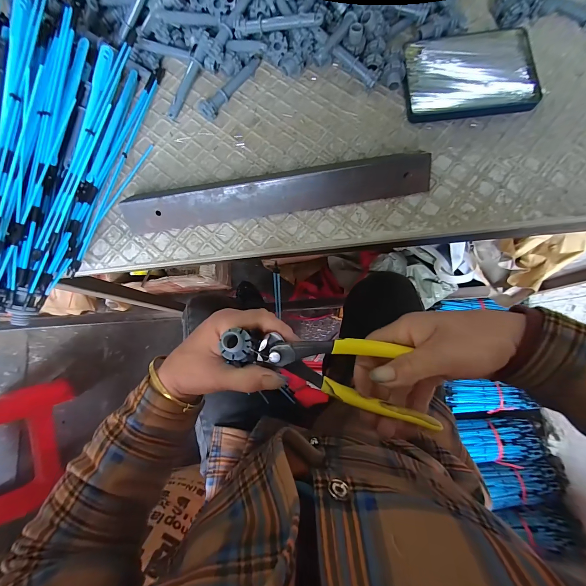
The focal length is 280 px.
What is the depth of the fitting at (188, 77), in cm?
32.5
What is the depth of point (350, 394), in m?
0.22
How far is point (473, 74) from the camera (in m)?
0.30
